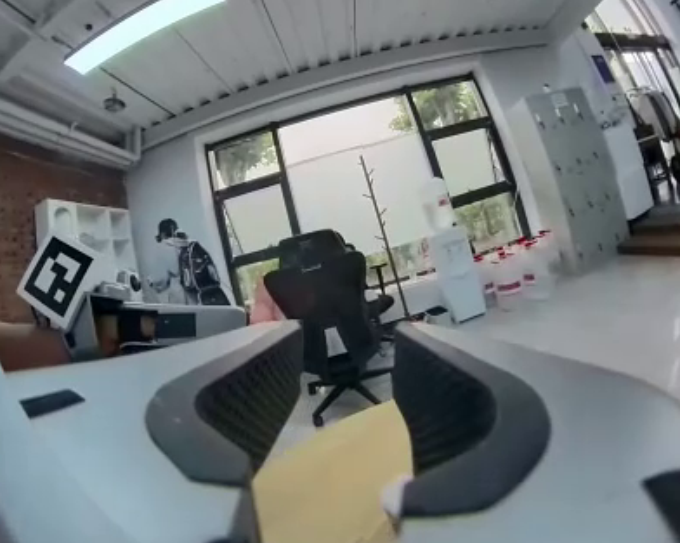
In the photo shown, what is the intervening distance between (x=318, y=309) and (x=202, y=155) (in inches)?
103.62

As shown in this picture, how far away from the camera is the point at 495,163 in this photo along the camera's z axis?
8.850 ft

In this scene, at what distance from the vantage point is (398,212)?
286.9 cm

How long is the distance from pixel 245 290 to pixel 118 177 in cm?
217.5

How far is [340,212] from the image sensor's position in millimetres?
2883

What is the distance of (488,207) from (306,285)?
259.3cm

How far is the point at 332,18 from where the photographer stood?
5.138ft

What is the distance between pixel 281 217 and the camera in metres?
2.950

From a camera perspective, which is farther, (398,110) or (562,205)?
(398,110)

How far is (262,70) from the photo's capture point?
210.6cm

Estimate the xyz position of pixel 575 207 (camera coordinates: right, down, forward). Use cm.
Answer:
(226.3, -46.3, 196.5)

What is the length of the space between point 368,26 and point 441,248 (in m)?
2.234

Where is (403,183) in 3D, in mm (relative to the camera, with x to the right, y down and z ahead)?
(733, -985, 2811)

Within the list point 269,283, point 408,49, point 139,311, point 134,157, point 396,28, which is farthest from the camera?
point 134,157

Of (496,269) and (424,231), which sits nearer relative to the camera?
(496,269)

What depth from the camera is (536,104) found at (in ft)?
5.988

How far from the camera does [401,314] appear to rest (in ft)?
8.772

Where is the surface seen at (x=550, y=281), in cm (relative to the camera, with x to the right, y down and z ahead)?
(187.1, 20.1, 203.1)

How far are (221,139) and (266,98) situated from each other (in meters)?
0.887

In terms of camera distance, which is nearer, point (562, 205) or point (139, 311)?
point (139, 311)

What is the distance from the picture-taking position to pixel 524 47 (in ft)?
6.732

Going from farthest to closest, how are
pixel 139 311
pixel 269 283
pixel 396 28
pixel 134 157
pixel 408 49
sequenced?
pixel 134 157, pixel 408 49, pixel 396 28, pixel 269 283, pixel 139 311

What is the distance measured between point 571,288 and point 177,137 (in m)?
4.521
